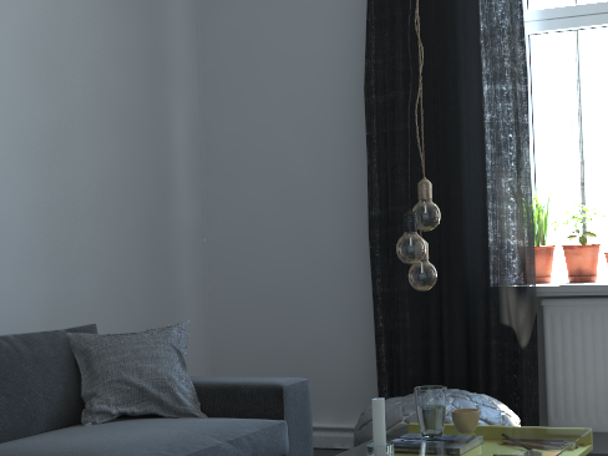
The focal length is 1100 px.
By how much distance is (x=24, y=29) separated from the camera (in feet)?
15.2

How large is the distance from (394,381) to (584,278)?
999 millimetres

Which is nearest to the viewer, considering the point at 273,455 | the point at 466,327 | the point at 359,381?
the point at 273,455

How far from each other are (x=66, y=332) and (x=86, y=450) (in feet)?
2.88

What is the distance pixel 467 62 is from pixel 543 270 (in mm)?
1039

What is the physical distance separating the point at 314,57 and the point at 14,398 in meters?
2.35

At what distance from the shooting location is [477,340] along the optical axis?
4.86 meters

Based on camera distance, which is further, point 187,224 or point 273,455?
point 187,224

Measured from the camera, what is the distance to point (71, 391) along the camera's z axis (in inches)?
162

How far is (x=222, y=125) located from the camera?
18.6 feet

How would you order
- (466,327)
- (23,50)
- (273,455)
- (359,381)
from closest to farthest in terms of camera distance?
1. (273,455)
2. (23,50)
3. (466,327)
4. (359,381)

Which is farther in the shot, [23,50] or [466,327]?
[466,327]

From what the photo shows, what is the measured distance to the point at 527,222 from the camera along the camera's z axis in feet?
15.7

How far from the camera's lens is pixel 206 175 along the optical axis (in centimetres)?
573

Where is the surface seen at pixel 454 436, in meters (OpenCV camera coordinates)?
(1.28, 1.78, 9.33)

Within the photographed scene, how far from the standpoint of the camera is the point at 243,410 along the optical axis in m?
4.12

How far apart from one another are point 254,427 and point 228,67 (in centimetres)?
236

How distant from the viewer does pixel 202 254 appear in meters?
5.71

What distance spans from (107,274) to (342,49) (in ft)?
5.07

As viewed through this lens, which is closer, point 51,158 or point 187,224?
point 51,158

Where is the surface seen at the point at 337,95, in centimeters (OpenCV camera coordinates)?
(16, -65, 537)

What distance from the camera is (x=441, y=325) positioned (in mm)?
4953

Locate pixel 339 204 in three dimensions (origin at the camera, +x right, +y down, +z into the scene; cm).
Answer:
(18, -11, 537)
